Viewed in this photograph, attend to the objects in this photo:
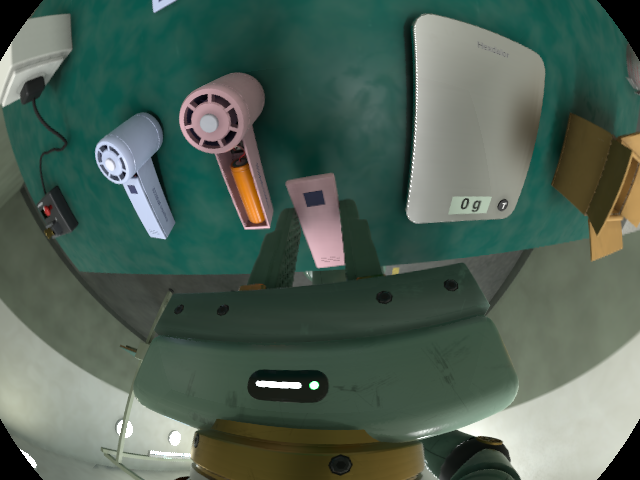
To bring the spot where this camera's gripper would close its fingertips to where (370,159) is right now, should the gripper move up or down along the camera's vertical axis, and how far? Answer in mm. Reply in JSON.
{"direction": "up", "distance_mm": 64}

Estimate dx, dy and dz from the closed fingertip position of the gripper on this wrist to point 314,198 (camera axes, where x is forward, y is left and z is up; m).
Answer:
(-0.015, 0.003, 0.010)

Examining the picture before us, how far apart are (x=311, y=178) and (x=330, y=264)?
9.5 centimetres

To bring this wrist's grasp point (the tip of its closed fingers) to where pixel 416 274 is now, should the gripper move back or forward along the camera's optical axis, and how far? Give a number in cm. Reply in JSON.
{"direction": "back", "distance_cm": 8.9}

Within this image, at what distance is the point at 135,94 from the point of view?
0.14m

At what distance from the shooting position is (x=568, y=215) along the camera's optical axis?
0.23m

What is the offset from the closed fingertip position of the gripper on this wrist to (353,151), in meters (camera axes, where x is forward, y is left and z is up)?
(0.050, -0.033, 0.070)

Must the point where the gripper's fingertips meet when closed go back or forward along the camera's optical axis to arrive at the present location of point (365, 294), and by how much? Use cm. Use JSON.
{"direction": "back", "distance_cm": 9.1}

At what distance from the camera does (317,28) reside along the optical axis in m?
0.12

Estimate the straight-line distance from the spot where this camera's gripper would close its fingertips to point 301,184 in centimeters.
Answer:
3.1

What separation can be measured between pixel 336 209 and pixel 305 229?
0.096ft

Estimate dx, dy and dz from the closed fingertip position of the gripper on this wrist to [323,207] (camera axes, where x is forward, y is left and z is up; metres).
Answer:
(-0.008, -0.003, 0.005)

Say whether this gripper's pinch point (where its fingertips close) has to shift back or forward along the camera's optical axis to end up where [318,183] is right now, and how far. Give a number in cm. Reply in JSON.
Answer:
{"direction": "back", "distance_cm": 2.4}

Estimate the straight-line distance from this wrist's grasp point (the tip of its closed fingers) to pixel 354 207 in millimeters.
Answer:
29

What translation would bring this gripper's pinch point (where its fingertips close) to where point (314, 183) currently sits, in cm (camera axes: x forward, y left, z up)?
(-2.4, 0.3, 1.7)

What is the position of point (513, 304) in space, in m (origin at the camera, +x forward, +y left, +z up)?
(1.529, -1.918, -0.639)

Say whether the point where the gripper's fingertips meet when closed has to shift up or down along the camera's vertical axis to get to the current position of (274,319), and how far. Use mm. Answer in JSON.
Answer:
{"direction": "down", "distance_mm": 39}

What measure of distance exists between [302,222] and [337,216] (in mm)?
25

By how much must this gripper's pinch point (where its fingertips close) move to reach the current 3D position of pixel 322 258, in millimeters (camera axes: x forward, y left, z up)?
(39, -3, -33)

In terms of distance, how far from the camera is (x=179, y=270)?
0.33 metres
